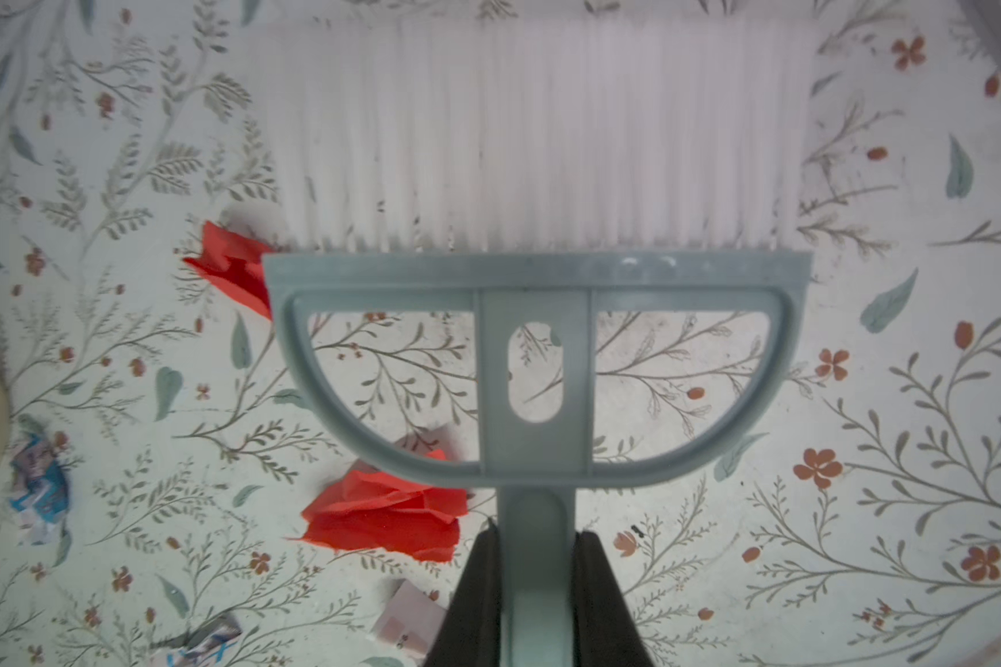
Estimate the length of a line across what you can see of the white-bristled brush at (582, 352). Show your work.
Real size ≈ 11.1 cm
Edges: (285, 356), (793, 350)
Size in pixels = √((793 − 285)² + (356 − 350)²) = 508 px
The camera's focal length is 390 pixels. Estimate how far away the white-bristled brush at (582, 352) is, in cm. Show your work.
Distance from the camera = focal length × real size / size in pixels = 390 × 11.1 / 508 = 8.5 cm
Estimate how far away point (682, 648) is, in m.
0.20
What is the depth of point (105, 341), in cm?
24.4
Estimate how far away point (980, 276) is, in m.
0.17
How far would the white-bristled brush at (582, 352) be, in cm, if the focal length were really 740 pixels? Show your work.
Distance from the camera = focal length × real size / size in pixels = 740 × 11.1 / 508 = 16.2 cm
